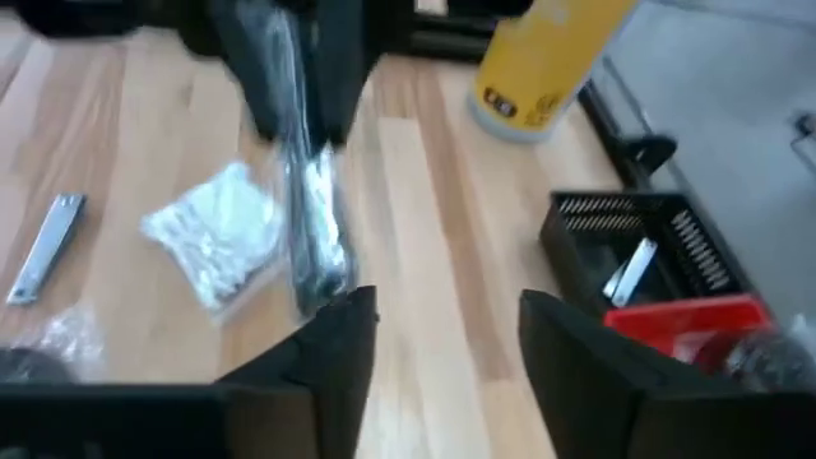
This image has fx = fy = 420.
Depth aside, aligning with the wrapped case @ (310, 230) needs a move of 0.034 metres to the left and 0.022 metres up.
